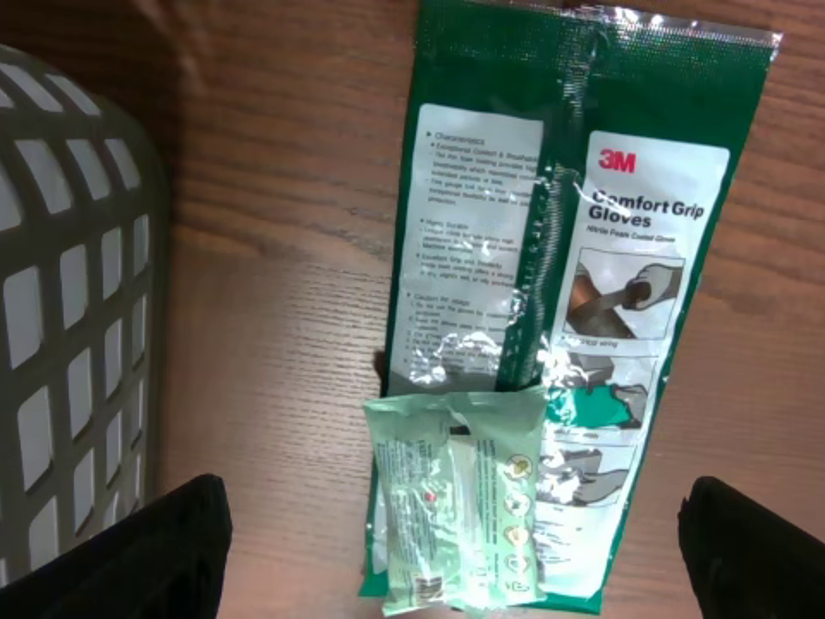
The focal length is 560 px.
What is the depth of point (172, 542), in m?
0.081
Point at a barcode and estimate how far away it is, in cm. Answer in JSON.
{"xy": [425, 585], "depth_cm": 27.8}
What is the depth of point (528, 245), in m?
0.240
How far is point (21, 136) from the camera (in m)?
0.136
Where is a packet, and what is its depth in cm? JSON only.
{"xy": [581, 105], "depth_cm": 22.4}
